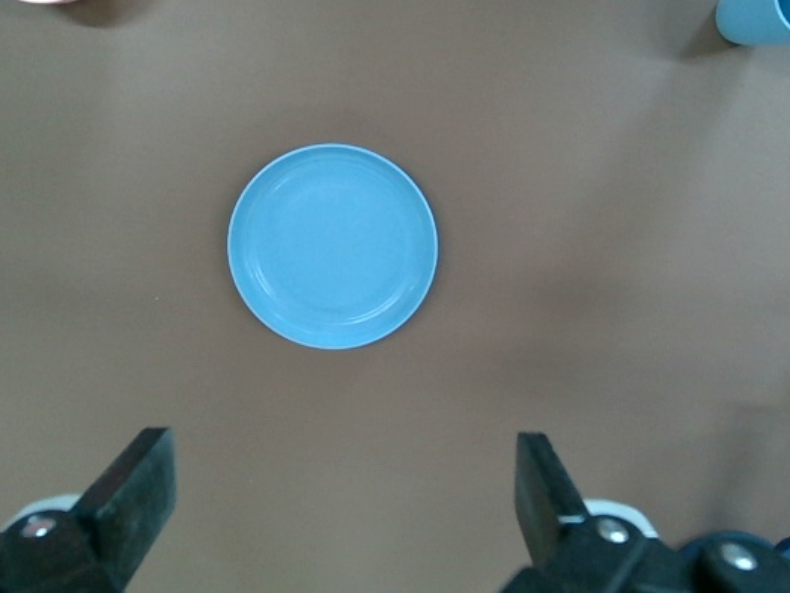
Input: Euclidean distance, fingertips → the blue plate at (333, 246)? In inches, please. Return JSON.
Output: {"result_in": 16.4}
